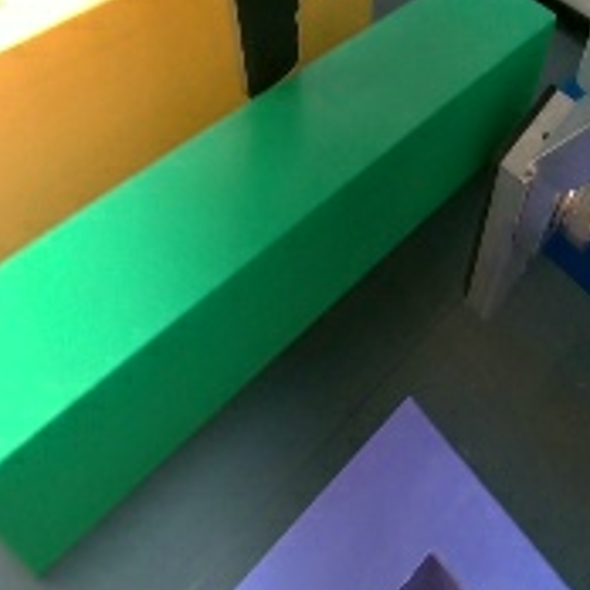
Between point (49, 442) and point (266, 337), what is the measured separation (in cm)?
5.7

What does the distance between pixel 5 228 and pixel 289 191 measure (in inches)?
3.56

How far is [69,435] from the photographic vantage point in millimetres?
114

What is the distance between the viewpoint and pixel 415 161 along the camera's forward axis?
157 mm

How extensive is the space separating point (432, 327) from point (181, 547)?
8.5cm

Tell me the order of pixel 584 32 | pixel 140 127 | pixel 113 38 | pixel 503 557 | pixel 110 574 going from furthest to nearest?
pixel 584 32
pixel 140 127
pixel 113 38
pixel 110 574
pixel 503 557

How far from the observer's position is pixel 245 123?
150 millimetres

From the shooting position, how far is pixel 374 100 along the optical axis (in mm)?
154

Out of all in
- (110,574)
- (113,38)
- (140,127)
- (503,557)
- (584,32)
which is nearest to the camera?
(503,557)

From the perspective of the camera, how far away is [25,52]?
0.144 meters

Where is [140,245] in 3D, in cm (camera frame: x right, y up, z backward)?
(-3.7, 0.9, -13.0)

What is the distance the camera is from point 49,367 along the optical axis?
11.4 cm

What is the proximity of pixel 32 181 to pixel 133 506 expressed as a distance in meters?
0.080

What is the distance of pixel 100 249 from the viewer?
0.129 m

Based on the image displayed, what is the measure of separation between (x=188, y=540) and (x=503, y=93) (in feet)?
0.476

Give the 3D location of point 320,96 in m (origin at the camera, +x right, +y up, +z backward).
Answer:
(0.008, 0.044, -0.156)

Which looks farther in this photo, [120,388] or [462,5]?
[462,5]

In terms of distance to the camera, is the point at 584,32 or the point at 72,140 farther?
the point at 584,32

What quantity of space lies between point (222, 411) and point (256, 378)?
1.2 centimetres

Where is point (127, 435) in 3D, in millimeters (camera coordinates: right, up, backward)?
(-39, -25, -128)

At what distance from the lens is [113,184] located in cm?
18.2

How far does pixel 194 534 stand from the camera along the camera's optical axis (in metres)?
0.134

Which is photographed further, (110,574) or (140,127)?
(140,127)
